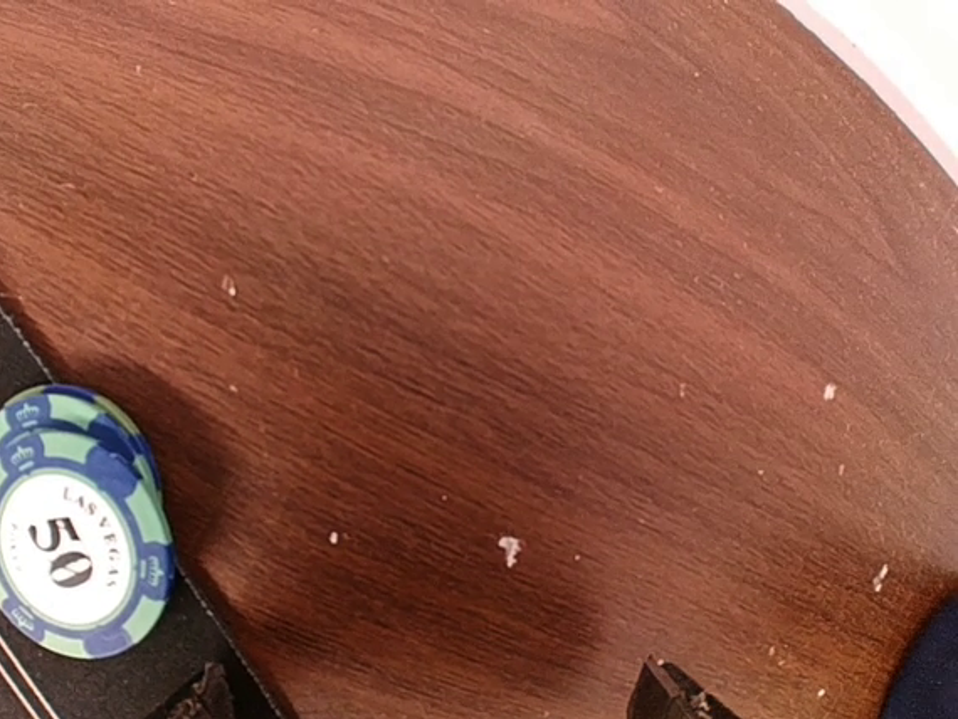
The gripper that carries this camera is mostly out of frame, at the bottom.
### Should you shift left or right to be lined up with the green chips at (66, 548)?
Left

### If I'm looking through this camera, how far away is the green chips at (66, 548) in inches?
3.1 inches

